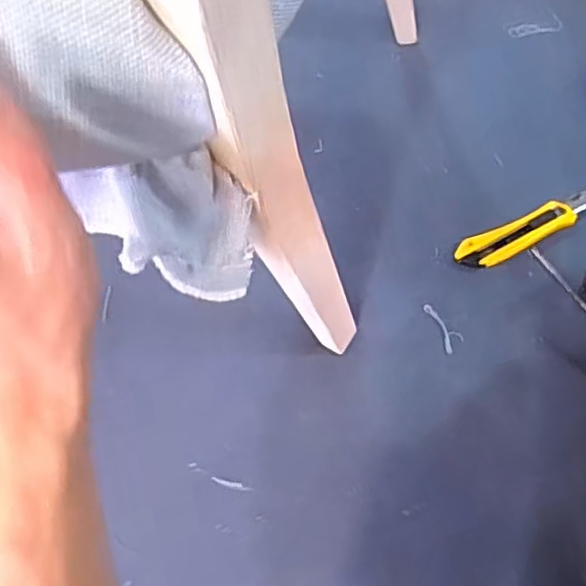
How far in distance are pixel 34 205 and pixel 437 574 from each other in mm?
506

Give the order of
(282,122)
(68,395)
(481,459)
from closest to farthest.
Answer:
(68,395), (282,122), (481,459)

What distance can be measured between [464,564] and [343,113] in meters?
0.473

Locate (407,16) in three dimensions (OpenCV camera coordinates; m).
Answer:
(0.125, -0.304, 0.698)

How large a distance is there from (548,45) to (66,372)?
698mm

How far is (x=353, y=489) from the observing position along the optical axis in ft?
2.073

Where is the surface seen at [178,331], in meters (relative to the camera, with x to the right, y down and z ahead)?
(-0.104, 0.035, 0.653)

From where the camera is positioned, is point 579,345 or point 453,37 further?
point 453,37

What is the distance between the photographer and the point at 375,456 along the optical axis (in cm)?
63.6

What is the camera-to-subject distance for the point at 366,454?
638 mm

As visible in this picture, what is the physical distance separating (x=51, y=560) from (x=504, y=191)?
0.564 m

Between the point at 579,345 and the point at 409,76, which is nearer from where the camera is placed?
the point at 579,345

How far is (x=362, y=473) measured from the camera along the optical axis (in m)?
0.634

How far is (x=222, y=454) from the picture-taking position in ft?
2.111

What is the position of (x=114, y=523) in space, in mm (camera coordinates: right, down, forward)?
(-148, 196, 618)

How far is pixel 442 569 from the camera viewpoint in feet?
1.951

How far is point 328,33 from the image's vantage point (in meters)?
0.747

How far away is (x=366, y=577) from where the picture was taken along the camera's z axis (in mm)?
606

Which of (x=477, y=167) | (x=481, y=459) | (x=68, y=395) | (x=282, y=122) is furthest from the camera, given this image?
(x=477, y=167)

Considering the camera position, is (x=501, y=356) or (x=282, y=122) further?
(x=501, y=356)

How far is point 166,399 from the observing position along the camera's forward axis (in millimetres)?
645

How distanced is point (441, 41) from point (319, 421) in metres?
0.458

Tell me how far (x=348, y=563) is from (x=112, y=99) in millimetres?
477
